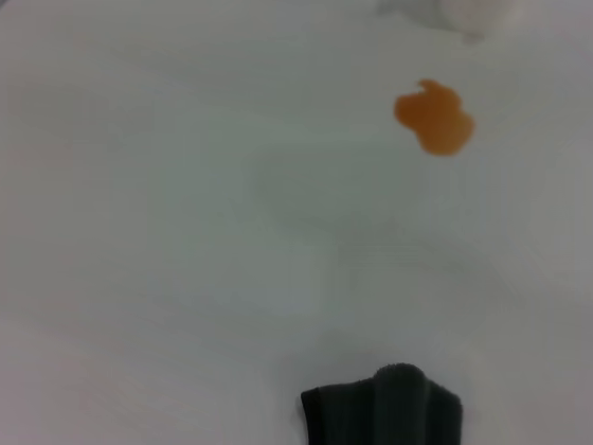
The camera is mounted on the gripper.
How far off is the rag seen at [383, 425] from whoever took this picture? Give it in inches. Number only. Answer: 11.5
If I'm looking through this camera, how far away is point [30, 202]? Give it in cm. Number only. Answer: 37.8
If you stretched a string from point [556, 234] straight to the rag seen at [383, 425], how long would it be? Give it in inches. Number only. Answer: 6.1
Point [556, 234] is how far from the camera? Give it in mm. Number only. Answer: 367
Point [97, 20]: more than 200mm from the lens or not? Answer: Yep.
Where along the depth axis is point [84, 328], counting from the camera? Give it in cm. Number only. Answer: 33.3
